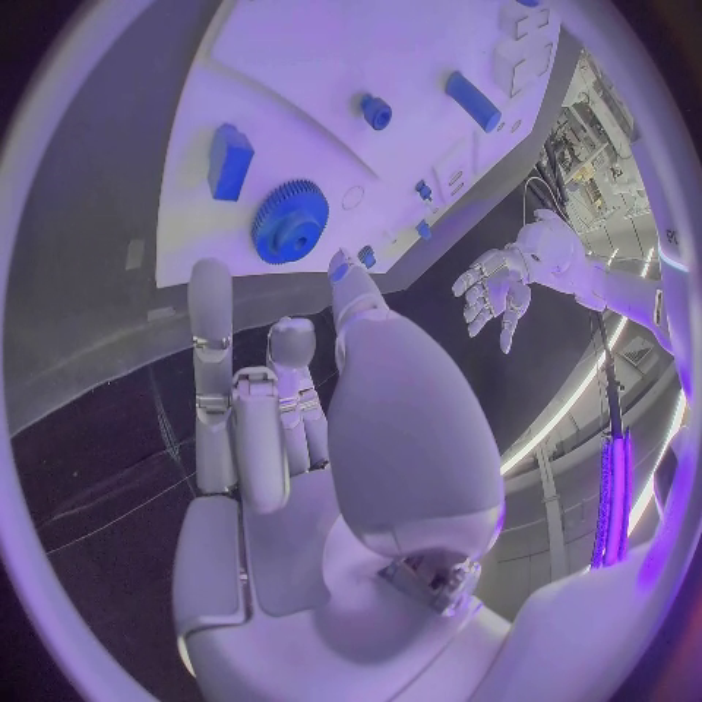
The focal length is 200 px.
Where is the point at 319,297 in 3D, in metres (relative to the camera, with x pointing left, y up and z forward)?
(0.042, 0.070, 0.325)

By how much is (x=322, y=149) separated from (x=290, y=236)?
52 mm

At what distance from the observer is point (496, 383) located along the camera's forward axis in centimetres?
99.8

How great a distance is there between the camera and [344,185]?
5.62 inches

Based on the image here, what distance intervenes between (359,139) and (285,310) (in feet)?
0.70

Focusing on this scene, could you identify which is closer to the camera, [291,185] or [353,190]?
[291,185]

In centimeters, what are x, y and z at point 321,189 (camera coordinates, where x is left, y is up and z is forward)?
(1.8, 9.9, 13.3)

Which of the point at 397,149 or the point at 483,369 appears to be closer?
the point at 397,149

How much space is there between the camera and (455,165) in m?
0.18

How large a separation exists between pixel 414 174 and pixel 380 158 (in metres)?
0.07

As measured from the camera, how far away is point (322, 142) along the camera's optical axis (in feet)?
0.32

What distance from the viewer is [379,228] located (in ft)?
0.79

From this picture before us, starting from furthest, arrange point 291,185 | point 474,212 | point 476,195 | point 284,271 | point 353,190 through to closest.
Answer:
1. point 474,212
2. point 476,195
3. point 284,271
4. point 353,190
5. point 291,185

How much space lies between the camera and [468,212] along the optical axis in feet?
1.30

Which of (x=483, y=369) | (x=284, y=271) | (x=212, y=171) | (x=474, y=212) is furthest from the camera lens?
(x=483, y=369)

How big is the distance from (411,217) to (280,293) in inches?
8.20

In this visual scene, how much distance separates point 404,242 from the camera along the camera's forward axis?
331 mm

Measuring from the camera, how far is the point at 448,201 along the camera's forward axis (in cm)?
25.5

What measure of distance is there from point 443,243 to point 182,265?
2.054 ft

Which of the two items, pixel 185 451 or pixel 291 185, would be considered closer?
pixel 291 185

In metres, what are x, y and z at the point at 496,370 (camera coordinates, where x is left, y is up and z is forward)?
(-0.903, -0.099, 0.974)

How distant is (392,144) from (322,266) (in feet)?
0.47

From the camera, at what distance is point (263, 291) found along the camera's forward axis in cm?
21.4
